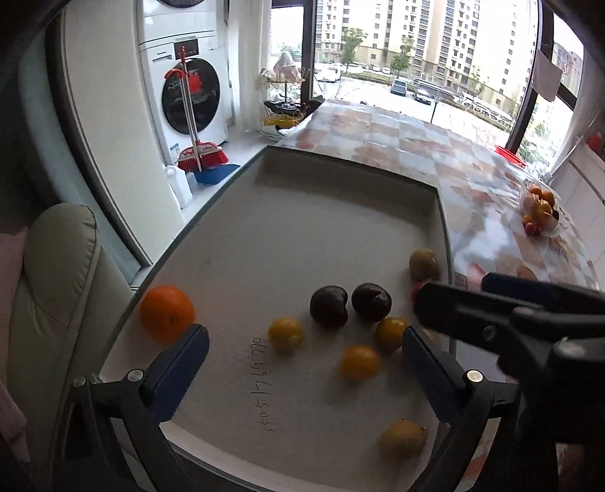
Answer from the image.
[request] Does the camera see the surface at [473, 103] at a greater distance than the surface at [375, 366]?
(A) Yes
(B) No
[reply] A
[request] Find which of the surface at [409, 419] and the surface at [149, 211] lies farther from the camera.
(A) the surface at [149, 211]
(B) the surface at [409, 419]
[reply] A
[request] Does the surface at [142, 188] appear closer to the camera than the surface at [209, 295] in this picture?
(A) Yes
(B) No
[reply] B
